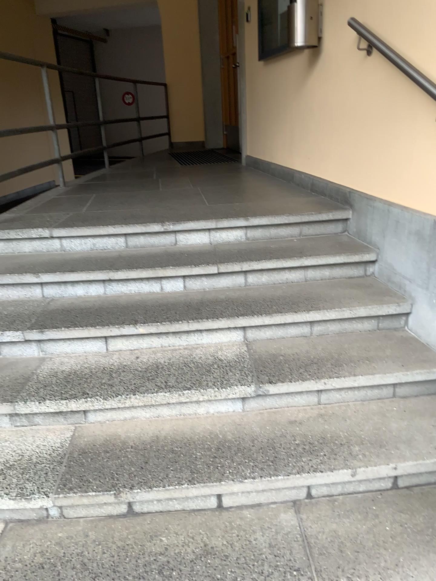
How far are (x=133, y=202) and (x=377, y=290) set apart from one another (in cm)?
159

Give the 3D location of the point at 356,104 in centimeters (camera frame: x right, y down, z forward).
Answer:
(73, -94, 251)

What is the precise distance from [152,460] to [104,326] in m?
0.66

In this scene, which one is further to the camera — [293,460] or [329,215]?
[329,215]

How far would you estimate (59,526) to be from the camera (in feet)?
5.30

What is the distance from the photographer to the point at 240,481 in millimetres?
1580

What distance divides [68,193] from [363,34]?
2.20 m

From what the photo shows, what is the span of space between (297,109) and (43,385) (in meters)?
2.54

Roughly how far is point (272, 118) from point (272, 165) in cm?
39

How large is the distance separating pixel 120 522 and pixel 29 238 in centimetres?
161

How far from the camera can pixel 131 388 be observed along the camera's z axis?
1.88m

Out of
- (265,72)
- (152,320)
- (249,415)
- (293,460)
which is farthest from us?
(265,72)

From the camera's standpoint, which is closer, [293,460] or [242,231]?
[293,460]

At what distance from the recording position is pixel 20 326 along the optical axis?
2121mm

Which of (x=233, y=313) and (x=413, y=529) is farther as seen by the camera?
(x=233, y=313)

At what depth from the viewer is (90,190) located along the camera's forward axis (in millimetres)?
3535

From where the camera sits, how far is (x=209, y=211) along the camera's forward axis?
107 inches

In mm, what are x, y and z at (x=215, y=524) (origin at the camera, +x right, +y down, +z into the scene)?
(-4, 790, 1585)

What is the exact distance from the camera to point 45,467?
165 cm

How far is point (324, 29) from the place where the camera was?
278cm

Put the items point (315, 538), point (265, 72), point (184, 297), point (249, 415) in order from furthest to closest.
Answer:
point (265, 72) → point (184, 297) → point (249, 415) → point (315, 538)

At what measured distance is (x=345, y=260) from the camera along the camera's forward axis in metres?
2.35

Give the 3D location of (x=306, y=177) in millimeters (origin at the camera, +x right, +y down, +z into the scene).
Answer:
(634, -758, 3410)
